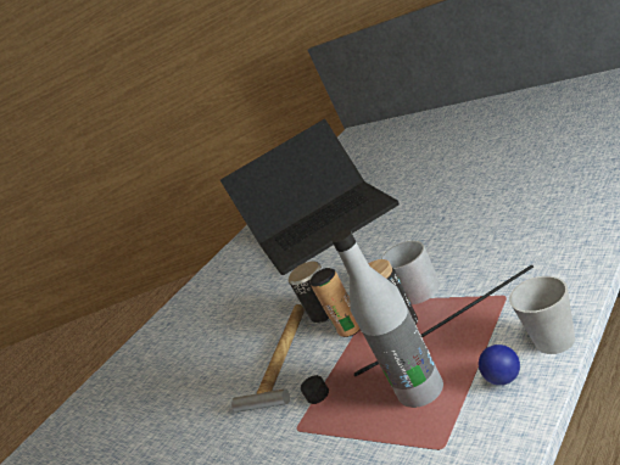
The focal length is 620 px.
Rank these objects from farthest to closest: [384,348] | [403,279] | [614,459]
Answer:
[614,459] → [403,279] → [384,348]

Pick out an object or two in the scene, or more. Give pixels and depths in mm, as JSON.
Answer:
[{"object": "cap", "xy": [314, 390], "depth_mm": 1048}, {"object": "cup", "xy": [549, 321], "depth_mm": 871}, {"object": "mug", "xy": [414, 273], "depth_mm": 1142}, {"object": "can", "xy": [334, 301], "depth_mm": 1142}]

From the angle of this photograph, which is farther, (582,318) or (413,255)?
(413,255)

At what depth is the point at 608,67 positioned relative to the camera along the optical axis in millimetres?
1675

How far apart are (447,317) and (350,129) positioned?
1298 millimetres

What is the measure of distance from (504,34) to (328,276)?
1050mm

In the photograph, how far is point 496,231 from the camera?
1261mm

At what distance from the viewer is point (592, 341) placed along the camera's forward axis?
0.905 meters

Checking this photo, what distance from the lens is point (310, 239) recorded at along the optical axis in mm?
1610

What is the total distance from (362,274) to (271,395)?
357 millimetres

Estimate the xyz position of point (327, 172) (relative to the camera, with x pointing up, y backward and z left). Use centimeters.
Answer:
(17.1, -177.3, -4.9)

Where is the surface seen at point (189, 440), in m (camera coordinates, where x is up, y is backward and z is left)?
(-0.383, -1.139, 0.222)

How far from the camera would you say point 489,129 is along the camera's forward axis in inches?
67.32

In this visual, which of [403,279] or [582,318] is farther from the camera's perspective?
[403,279]

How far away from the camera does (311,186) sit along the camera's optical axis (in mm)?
1765

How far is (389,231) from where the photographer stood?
4.829 ft

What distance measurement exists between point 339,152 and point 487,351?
3.251 feet

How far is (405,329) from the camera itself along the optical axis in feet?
2.916
